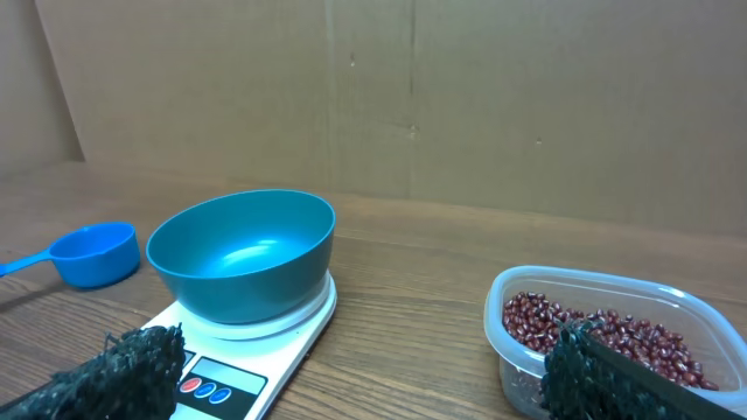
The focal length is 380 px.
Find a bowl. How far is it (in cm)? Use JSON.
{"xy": [239, 251], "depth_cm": 42.0}
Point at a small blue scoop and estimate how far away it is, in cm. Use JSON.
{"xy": [112, 251], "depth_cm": 43.3}
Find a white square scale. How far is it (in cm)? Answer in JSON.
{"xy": [242, 361], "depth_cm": 30.8}
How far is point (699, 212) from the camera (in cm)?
51.8
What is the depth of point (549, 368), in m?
0.098
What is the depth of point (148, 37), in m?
0.727
